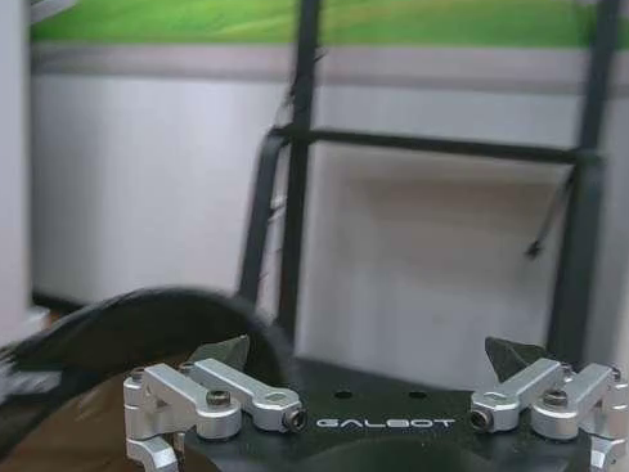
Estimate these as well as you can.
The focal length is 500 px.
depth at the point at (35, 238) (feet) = 5
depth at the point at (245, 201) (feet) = 4
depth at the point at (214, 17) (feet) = 4
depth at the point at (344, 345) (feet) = 4
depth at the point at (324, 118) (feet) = 4
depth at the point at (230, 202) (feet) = 4
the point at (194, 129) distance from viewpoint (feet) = 4
